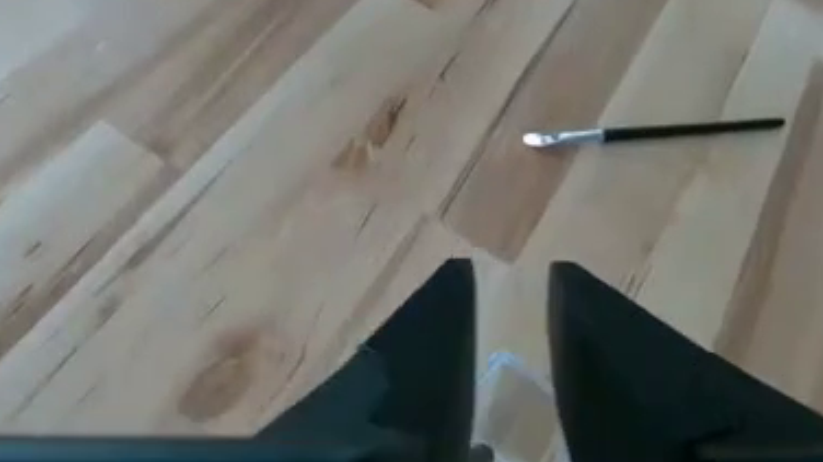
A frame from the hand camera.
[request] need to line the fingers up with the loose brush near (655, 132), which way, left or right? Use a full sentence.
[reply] Relative to my fingers, the loose brush near (655, 132) is on my right.
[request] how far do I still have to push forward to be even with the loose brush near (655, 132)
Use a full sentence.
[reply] Ignoring sideways offset, the loose brush near (655, 132) is ahead of the fingertips along the approach axis by 9.5 in.
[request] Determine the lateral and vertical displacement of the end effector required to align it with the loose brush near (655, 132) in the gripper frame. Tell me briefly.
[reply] It's 3.4 in to the right and 1.7 in down.
